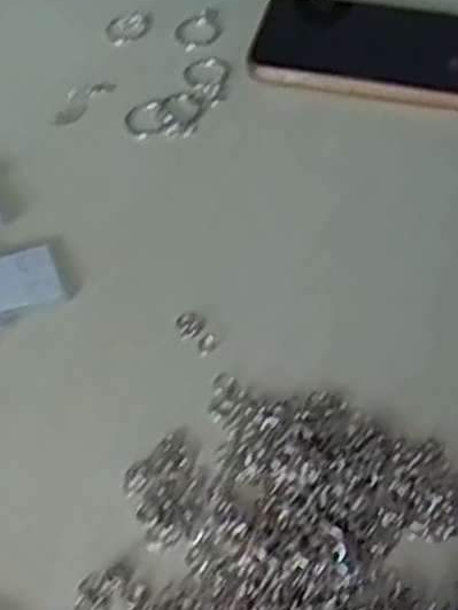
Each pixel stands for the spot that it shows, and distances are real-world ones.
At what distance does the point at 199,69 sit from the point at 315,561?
29.0 cm

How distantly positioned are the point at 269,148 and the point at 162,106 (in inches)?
2.38

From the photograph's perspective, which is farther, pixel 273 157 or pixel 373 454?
pixel 273 157

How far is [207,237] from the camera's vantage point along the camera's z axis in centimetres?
47.2

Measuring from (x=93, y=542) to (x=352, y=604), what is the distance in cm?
9.5

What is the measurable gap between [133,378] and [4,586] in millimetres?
93

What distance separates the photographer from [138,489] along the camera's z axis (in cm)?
32.0

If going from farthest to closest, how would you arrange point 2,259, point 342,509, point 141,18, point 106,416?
1. point 141,18
2. point 2,259
3. point 106,416
4. point 342,509

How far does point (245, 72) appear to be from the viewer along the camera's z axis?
469 millimetres

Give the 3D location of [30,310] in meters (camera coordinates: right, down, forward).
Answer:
(-0.085, 0.002, 0.374)

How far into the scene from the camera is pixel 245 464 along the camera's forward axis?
32.1 cm

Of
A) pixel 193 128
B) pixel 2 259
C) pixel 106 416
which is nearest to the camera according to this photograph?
pixel 106 416

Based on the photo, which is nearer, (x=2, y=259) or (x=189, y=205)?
(x=2, y=259)

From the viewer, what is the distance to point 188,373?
35.3cm

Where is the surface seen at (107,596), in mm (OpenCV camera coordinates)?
(-42, 101, 296)

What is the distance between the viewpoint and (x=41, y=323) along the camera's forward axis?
0.371 m

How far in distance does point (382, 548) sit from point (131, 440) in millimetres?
105

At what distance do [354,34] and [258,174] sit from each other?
0.121 metres

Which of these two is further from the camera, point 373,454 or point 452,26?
point 452,26

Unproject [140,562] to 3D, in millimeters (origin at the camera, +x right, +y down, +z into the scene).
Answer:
(-31, 91, 303)

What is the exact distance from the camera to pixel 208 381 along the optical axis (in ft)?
1.143

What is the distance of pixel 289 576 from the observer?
0.287 metres

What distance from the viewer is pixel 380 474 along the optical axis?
0.314 metres
